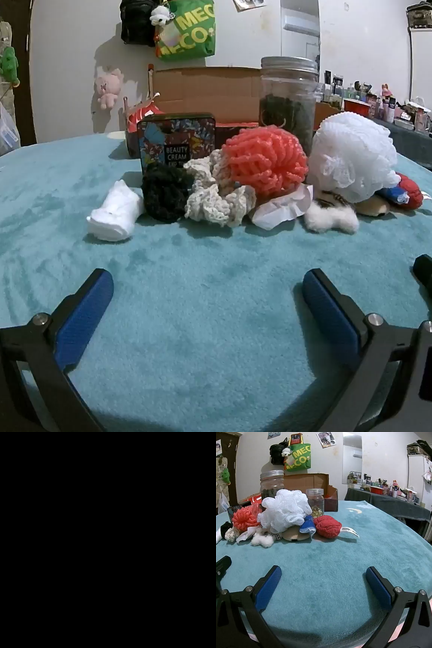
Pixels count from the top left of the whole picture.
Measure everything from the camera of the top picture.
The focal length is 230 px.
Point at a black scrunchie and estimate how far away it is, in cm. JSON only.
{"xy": [166, 191], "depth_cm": 15.1}
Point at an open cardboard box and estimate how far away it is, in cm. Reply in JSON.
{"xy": [207, 92], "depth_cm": 47.5}
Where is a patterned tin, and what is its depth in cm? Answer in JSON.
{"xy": [177, 140], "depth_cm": 18.5}
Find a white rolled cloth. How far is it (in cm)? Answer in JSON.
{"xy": [113, 213], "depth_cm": 13.3}
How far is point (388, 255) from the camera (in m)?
0.119
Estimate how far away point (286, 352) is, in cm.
7.4
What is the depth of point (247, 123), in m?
0.513
